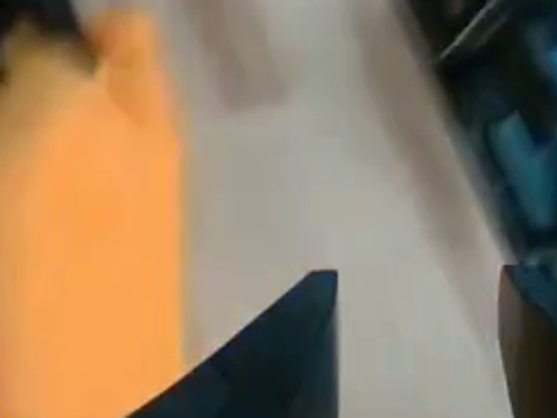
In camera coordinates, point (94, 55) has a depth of 22.8 cm.
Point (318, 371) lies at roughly 8.2 cm from the camera.
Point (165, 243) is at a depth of 21.3 cm.
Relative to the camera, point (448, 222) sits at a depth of 24.1 cm.
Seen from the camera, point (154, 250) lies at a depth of 21.1 cm.
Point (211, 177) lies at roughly 22.5 cm from the camera.
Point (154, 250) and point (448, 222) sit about 9.6 cm from each other.
